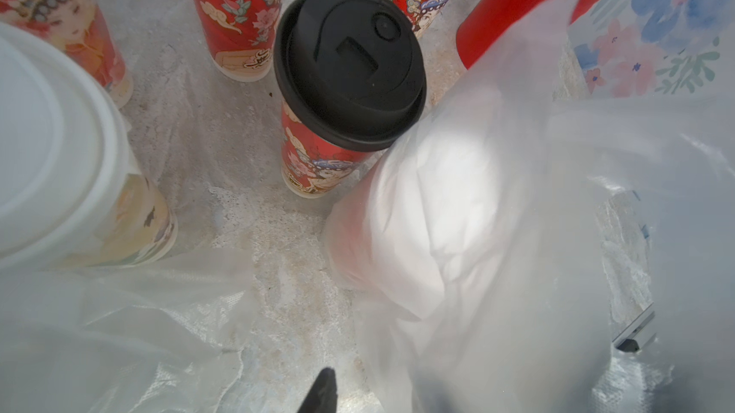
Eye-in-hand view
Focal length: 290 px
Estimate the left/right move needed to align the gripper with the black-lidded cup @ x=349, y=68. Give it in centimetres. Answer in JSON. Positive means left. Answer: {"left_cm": 1.6}
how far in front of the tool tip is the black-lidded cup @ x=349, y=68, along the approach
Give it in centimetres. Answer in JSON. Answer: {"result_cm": 9.7}
